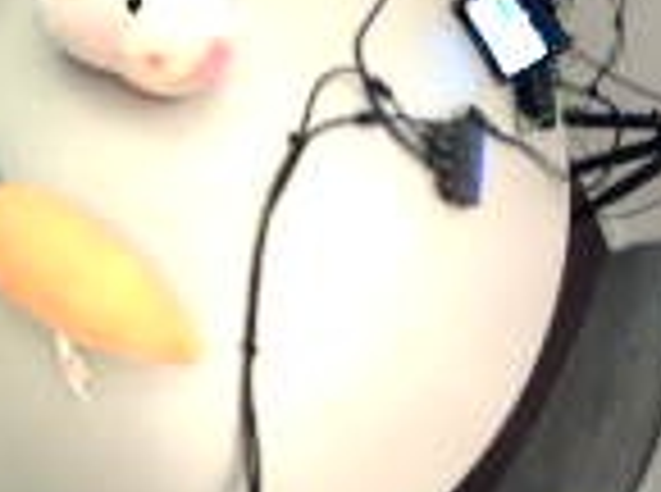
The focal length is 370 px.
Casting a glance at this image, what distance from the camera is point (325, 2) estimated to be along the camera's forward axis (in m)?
0.316

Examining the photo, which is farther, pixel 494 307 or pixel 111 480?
pixel 494 307

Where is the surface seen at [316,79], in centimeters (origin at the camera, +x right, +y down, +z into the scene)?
(-1.0, -14.2, 29.9)

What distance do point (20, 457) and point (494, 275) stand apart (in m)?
0.435

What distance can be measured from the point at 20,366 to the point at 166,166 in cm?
16.9

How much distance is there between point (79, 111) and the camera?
21.0cm

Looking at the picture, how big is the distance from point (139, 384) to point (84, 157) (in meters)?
0.156

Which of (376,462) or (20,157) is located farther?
(376,462)

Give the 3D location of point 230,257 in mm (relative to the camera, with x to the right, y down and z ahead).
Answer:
(-68, 8, 249)

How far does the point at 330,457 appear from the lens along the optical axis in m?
0.258

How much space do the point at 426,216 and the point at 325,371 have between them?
16.1 centimetres

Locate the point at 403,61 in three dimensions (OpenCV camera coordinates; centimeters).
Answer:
(7.7, -18.7, 34.7)

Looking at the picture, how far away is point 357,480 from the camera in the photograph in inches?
10.43

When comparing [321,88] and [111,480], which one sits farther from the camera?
[321,88]

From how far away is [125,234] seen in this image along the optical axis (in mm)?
219

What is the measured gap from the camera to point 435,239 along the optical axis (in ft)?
1.085

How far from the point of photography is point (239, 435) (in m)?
0.232

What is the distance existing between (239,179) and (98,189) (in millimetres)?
100

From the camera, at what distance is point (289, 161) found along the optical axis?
0.269 m

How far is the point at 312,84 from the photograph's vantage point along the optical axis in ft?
0.971

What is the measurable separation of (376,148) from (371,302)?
13.1 centimetres
